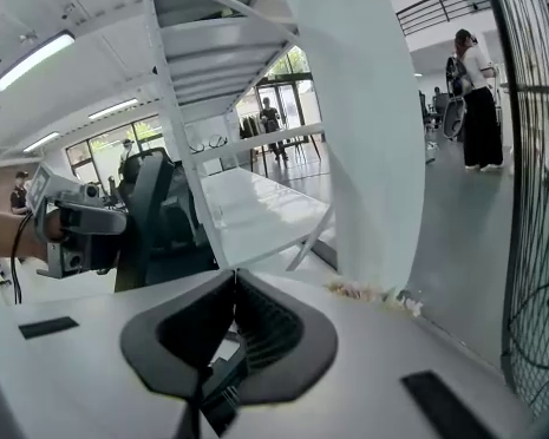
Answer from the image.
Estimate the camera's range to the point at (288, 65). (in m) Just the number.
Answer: 3.707
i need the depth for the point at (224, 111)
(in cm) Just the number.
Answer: 175.1
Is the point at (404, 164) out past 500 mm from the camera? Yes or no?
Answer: no
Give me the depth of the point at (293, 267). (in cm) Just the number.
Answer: 75.3
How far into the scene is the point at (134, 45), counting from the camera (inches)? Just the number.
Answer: 49.6
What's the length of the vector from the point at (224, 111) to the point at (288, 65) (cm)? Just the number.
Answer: 358.9
